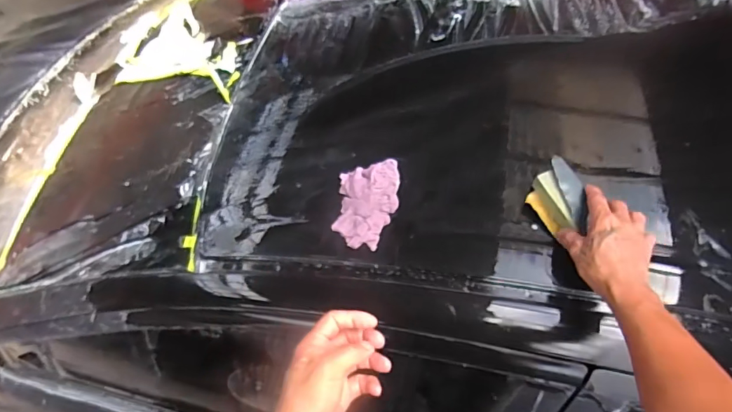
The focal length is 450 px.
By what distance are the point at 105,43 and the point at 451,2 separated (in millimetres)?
1159

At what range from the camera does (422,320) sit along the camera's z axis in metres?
0.634

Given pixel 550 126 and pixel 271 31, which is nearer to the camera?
pixel 271 31

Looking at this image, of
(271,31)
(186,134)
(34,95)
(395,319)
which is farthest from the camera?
(34,95)

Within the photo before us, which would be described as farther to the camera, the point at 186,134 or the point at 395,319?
the point at 186,134

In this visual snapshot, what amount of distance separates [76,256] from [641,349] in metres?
0.910

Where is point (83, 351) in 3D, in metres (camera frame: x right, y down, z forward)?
(-0.588, 0.303, 0.929)

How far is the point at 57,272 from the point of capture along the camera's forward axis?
2.791ft

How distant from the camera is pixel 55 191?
1.002 m

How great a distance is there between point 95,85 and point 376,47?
2.675ft

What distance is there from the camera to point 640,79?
1.684 m

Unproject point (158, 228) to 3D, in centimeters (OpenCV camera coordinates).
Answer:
(-36.3, 3.9, 78.0)

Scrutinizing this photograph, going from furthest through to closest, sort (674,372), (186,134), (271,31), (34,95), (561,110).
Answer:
(561,110), (34,95), (271,31), (186,134), (674,372)

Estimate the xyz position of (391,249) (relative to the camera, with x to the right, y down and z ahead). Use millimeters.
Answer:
(37, 64, 649)

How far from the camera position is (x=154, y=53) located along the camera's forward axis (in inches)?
45.93

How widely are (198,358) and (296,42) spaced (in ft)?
2.266

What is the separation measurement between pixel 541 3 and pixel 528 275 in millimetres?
576

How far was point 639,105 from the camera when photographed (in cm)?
170.1

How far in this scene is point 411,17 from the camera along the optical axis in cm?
89.8

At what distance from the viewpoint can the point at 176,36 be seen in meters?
1.147

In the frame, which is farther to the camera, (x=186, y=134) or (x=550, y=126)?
(x=550, y=126)

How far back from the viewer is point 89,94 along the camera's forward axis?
1198mm

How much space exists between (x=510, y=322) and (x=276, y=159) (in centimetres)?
44.8
